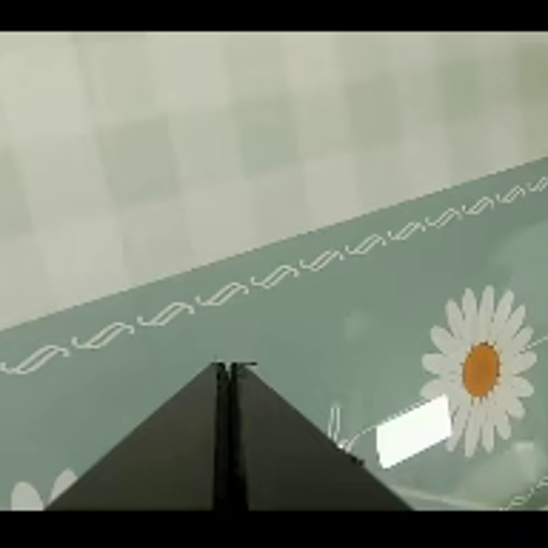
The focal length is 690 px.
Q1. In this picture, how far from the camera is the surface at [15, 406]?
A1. It's about 30.0 centimetres away.

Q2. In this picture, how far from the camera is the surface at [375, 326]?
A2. It's about 42.1 centimetres away.

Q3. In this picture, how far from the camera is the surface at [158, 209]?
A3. It's about 33.5 centimetres away.

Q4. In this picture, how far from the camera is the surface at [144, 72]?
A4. It's about 32.7 centimetres away.

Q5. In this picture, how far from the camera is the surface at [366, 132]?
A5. It's about 40.7 centimetres away.

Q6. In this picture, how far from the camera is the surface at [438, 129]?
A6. It's about 44.0 centimetres away.

